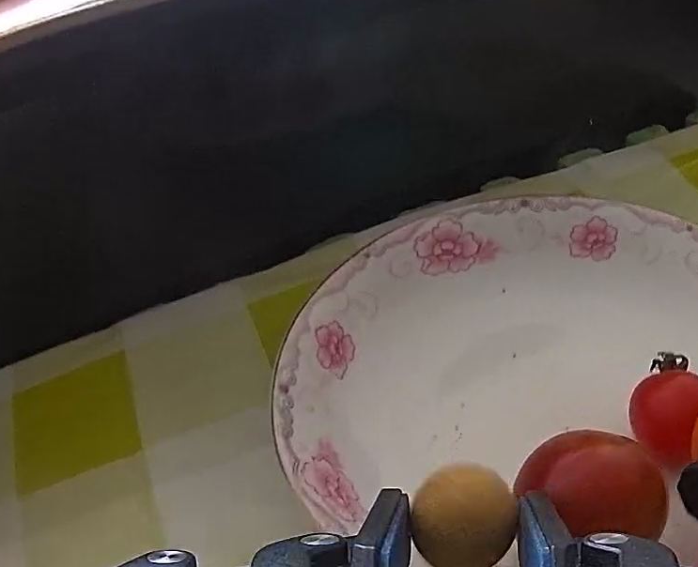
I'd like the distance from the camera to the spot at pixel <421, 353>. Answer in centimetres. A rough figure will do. 25 centimetres
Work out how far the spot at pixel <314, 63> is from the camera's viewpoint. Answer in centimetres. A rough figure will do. 27 centimetres
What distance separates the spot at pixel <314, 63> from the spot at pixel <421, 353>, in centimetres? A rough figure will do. 12 centimetres
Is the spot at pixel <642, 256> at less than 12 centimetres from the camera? nope
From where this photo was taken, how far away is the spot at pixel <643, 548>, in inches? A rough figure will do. 4 inches
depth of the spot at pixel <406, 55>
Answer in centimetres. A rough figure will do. 29 centimetres
